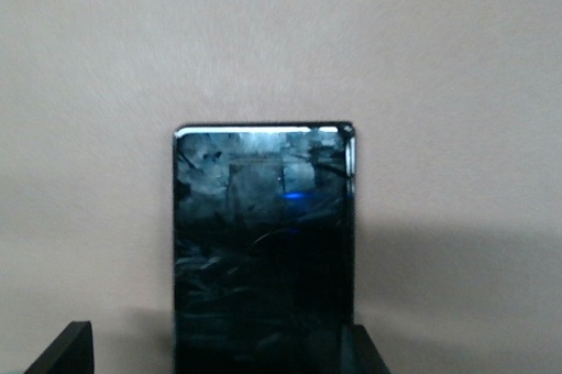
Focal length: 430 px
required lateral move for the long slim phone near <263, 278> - Right
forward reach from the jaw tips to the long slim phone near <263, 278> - 7 millimeters
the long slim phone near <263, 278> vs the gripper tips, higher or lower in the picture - Higher
